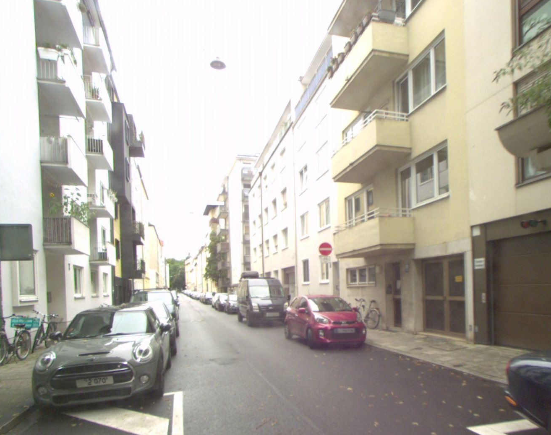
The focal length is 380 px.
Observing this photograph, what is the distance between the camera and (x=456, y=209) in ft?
31.1

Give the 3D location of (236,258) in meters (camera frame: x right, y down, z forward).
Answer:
(-5.17, 5.97, 54.96)

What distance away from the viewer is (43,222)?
43.0 ft

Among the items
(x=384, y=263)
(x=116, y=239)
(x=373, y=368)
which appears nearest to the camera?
(x=373, y=368)

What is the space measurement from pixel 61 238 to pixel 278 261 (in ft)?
61.0

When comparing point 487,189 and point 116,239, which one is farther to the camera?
point 116,239

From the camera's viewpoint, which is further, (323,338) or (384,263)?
(384,263)

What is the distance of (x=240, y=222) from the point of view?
169 feet

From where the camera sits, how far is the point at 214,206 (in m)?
81.6

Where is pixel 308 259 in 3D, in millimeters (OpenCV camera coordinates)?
(2131, 2624, 23059)

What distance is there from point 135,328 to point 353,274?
10.8 m

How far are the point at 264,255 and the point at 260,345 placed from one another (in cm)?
2423

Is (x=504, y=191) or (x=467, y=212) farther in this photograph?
(x=467, y=212)

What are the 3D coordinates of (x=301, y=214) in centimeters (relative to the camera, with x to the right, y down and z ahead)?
(177, -5, 2395)

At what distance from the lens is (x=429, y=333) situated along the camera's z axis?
1059cm

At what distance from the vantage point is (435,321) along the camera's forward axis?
10.4 metres

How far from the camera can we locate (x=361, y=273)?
1674 centimetres

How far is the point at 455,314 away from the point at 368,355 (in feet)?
8.58

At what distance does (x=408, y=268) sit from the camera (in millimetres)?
11439

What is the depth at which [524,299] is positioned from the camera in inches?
293

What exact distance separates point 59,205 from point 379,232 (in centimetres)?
1014

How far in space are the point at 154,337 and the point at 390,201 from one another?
8826 mm

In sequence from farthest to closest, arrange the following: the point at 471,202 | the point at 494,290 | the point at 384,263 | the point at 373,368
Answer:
the point at 384,263
the point at 471,202
the point at 494,290
the point at 373,368
